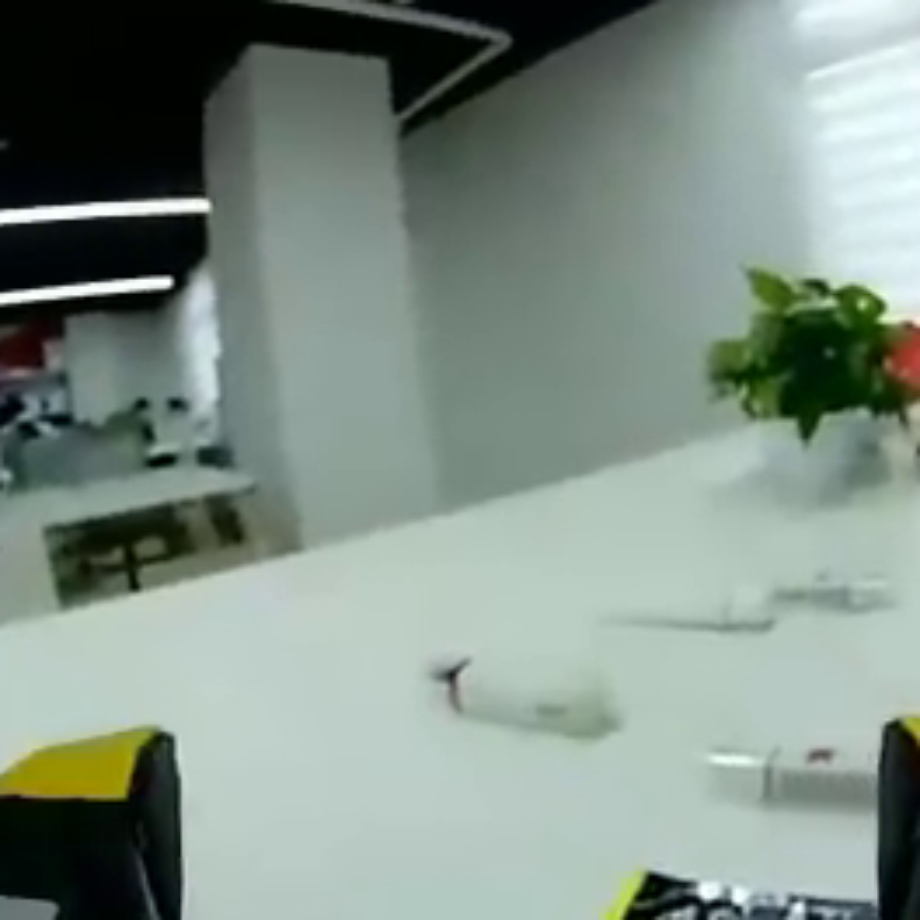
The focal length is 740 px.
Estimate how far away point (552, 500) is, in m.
1.378
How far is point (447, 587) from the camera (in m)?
0.915
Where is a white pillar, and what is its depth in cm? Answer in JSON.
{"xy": [322, 405], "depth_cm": 279.7}
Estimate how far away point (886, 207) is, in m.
2.281
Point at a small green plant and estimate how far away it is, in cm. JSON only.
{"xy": [810, 357], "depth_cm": 110.4}
